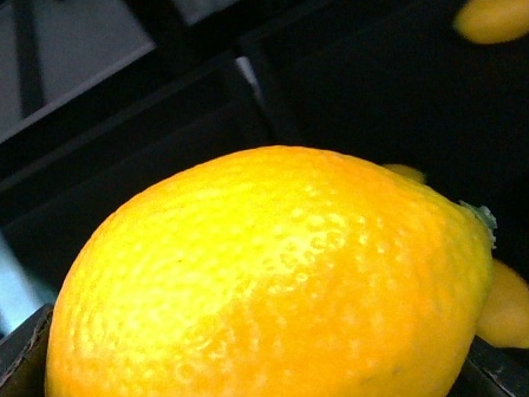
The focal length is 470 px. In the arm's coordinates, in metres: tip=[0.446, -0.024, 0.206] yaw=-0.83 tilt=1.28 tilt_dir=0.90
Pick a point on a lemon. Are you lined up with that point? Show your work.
Lemon: at (268, 314)
Spot straight below the gripper: (236, 322)
Error right in the image ≈ 0.017 m
Error up in the image ≈ -0.017 m
Image right, in the arm's axes = (cos(yaw), sin(yaw)) = (cos(-0.83), sin(-0.83)) = (0.675, -0.738)
Image up, in the arm's axes = (-sin(yaw), cos(yaw)) = (0.738, 0.675)
Move = error right * image right + error up * image up = 0.017 * (0.675, -0.738) + (-0.017) * (0.738, 0.675) = (-0.001, -0.024) m
Goal = tip + move = (0.446, -0.024) + (-0.001, -0.024) = (0.445, -0.048) m
Distance to move = sqrt((-0.001)^2 + (-0.024)^2) = 0.024 m
Lined up (within 0.02 m)? 0.024 >= 0.02, so no
